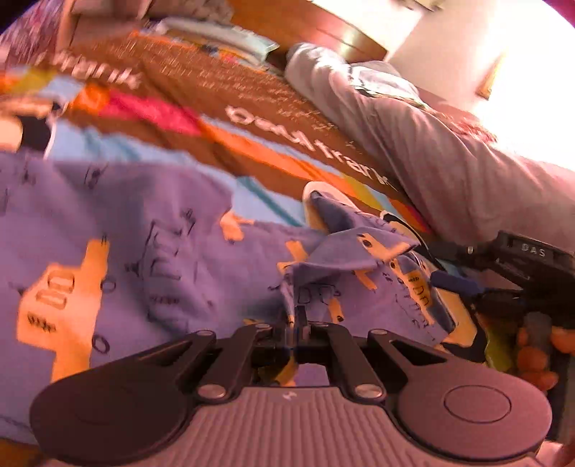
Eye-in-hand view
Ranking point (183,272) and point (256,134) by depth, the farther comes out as point (256,134).
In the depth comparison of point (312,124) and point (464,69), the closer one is point (312,124).
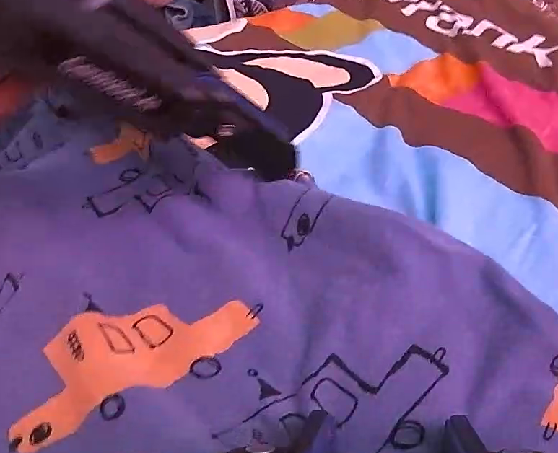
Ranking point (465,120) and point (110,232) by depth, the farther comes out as point (465,120).
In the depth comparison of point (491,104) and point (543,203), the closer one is point (543,203).
